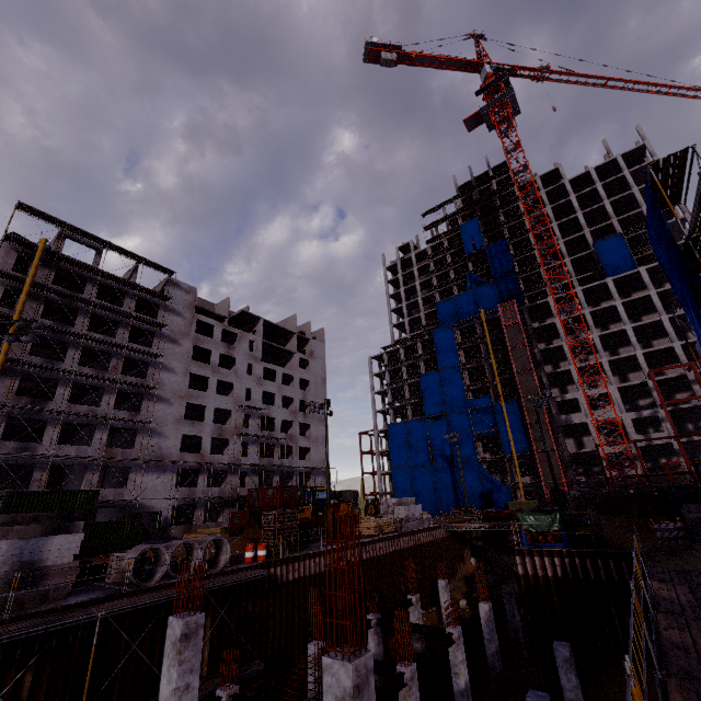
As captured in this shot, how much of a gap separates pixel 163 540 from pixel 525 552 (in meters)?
34.9

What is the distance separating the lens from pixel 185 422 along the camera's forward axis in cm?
4384

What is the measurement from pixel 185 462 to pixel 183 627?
120ft

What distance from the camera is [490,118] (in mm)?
63125

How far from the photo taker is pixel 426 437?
202 ft

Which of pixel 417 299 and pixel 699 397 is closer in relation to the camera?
pixel 699 397

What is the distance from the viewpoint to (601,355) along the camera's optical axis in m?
50.7

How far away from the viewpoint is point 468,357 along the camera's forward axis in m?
67.2

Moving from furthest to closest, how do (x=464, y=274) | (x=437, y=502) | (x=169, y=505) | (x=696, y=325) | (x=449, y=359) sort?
(x=464, y=274)
(x=449, y=359)
(x=437, y=502)
(x=169, y=505)
(x=696, y=325)

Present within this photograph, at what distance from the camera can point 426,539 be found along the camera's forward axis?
36031mm

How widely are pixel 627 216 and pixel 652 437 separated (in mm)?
36311

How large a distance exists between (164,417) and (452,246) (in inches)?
2488

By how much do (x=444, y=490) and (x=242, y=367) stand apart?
3781cm

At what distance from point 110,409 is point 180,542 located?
26.3 metres

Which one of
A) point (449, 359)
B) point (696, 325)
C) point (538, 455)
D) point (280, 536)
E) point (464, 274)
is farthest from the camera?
point (464, 274)

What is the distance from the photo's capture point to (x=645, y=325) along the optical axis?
49.8 meters

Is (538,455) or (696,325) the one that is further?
(538,455)

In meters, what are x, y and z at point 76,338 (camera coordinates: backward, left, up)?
(-36.97, 28.94, 1.21)

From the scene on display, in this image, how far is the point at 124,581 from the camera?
54.3 ft

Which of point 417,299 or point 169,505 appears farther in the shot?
point 417,299

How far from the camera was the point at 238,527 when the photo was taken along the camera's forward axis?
41375 millimetres

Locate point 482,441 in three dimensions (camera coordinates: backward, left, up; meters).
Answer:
(-61.38, -23.11, -16.02)

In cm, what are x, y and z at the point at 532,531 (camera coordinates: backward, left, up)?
(-2073, -1079, -1072)
